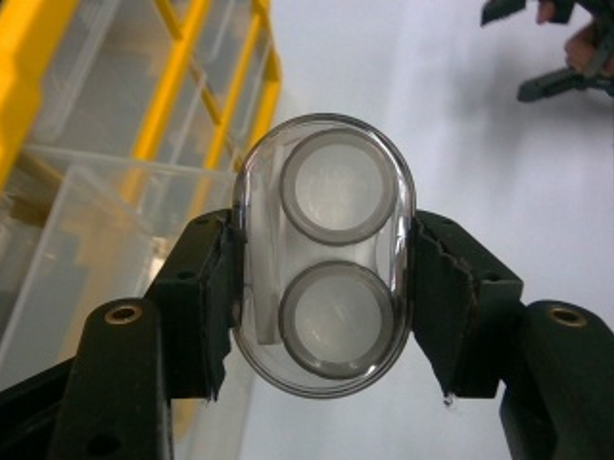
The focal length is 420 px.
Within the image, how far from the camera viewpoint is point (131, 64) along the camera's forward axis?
215 millimetres

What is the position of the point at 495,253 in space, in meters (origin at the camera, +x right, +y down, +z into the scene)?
(0.185, 0.024, 0.422)

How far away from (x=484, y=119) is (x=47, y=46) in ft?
1.446

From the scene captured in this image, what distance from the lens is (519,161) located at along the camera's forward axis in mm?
453

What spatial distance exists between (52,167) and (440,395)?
1.185ft

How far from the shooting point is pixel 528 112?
18.64 inches

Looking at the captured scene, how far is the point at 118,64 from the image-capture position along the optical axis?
0.205m

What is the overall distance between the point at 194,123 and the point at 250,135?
152 millimetres

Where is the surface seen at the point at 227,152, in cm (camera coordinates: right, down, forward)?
(-6.9, -6.7, 35.7)

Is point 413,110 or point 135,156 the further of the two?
point 413,110

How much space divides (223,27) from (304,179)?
24.5 cm

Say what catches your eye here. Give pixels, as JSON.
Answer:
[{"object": "clear oval case", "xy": [325, 252]}, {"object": "open-topped clear drawer", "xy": [81, 252]}]

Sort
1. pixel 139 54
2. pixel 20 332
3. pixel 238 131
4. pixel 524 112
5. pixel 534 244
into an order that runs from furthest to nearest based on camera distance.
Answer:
pixel 524 112 > pixel 534 244 > pixel 238 131 > pixel 139 54 > pixel 20 332

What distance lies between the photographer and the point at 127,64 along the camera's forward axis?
21.2 centimetres

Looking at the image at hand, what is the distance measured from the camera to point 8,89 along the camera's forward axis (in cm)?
12.7

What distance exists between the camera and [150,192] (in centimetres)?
15.8

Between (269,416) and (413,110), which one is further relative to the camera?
(413,110)

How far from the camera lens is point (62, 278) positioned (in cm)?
14.7
